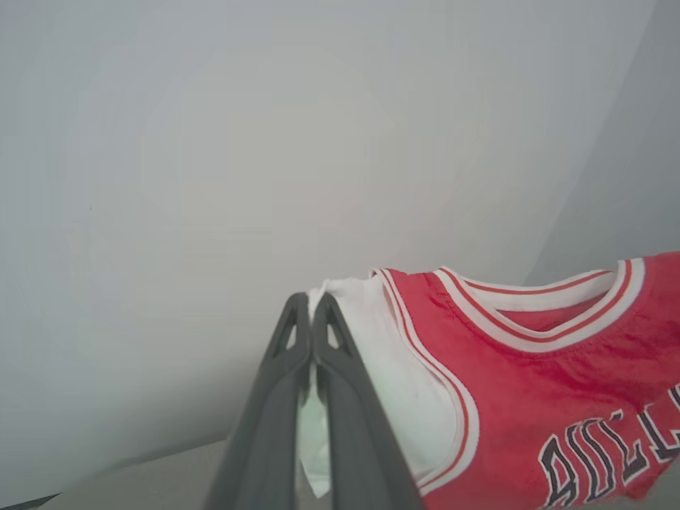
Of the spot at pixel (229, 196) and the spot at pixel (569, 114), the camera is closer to the spot at pixel (229, 196).
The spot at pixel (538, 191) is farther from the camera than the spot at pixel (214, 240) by 17.9 cm.
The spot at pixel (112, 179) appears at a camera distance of 37.5 cm.
